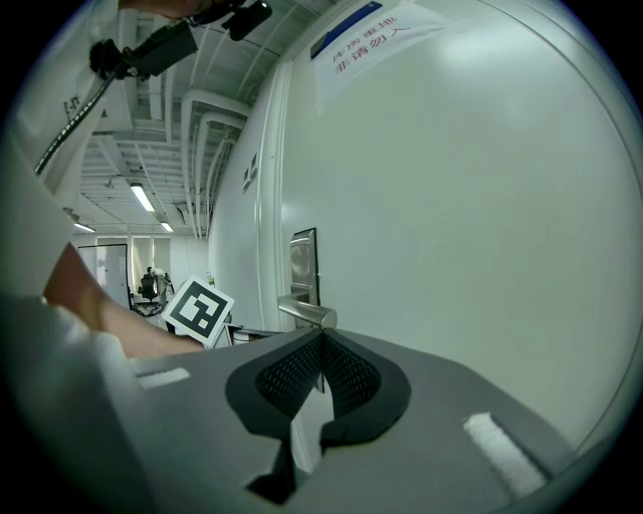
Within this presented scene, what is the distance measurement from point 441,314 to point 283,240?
1.048 ft

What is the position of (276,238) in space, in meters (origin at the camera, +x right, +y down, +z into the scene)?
(-0.113, -0.040, 0.364)

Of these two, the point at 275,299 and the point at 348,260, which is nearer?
the point at 348,260

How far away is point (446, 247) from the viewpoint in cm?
11.8

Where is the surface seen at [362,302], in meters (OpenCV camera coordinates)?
(0.053, 0.064, 0.193)

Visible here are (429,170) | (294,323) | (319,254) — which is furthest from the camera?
(294,323)

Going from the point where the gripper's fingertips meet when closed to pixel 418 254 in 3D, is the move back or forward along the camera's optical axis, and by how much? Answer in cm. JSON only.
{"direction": "forward", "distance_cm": 3.3}

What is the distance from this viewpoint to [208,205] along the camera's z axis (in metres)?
2.29

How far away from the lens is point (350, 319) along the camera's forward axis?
208 mm

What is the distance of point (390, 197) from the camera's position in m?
0.16

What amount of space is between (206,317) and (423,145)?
323mm

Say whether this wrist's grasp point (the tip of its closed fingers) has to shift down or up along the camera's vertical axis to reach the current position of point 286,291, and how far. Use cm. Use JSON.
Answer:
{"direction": "down", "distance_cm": 3.1}

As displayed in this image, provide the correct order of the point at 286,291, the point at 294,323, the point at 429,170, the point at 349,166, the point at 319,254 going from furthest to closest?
1. the point at 286,291
2. the point at 294,323
3. the point at 319,254
4. the point at 349,166
5. the point at 429,170

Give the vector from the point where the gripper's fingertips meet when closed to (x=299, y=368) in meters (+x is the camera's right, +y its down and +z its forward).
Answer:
(-0.006, 0.012, -0.033)

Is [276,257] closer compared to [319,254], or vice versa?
[319,254]

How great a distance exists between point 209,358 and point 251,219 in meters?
0.57

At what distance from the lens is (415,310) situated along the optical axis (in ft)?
0.46

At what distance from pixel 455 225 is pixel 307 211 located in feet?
0.76

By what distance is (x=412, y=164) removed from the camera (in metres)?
0.14

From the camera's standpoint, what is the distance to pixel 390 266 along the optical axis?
0.16 m

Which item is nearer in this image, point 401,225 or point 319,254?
point 401,225

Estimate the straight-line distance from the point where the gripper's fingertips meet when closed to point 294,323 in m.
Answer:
0.21

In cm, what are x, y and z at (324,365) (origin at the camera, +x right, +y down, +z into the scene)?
(0.1, 7.9, 9.4)

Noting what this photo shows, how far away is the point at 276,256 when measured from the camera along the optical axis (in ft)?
1.19

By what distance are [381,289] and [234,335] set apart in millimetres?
200

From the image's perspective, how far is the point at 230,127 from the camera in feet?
3.15

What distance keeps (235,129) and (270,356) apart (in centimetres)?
164.1
